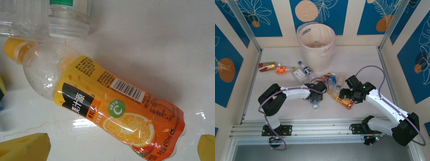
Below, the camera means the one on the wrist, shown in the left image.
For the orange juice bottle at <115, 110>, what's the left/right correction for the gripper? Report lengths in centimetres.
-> left: 0.8 cm
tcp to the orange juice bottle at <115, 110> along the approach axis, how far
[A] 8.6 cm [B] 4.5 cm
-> [B]
